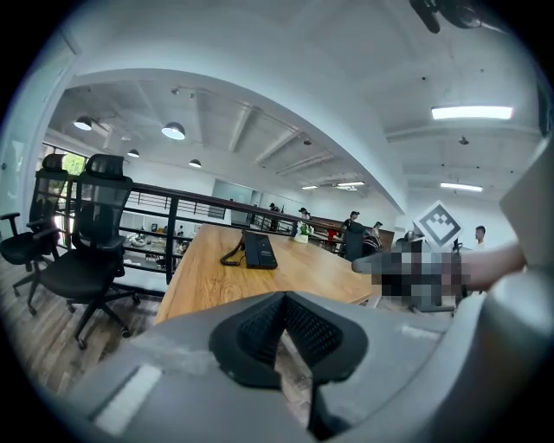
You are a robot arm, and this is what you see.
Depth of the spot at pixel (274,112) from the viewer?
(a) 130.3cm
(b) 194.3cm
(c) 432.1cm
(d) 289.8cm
(a) 130.3cm

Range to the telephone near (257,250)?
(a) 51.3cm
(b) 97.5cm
(a) 51.3cm

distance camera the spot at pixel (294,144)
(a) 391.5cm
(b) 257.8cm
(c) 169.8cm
(a) 391.5cm

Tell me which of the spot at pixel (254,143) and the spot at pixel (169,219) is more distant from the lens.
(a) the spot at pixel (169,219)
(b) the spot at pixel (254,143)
(b) the spot at pixel (254,143)

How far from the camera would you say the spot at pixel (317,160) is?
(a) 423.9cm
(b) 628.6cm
(a) 423.9cm

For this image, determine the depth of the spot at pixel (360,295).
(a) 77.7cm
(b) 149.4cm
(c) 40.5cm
(c) 40.5cm

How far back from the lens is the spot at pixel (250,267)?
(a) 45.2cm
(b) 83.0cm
(a) 45.2cm

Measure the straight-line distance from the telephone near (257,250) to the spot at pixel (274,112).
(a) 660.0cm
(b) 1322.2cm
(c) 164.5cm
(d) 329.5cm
(c) 164.5cm

